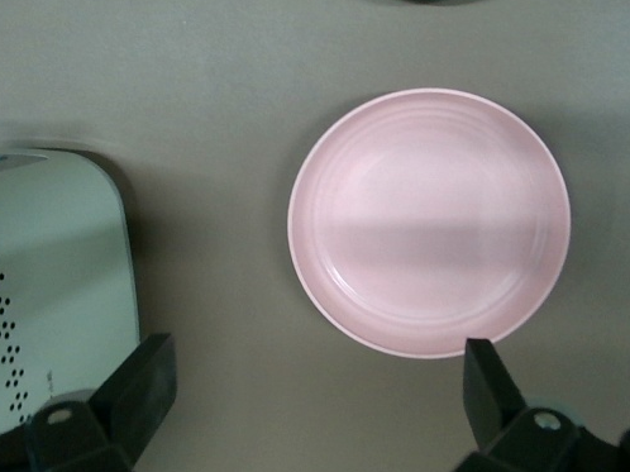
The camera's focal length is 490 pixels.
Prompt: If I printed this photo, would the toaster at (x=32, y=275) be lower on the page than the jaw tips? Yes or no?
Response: no

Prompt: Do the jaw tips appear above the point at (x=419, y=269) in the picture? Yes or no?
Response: no

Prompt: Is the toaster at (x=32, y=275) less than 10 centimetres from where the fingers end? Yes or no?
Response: no

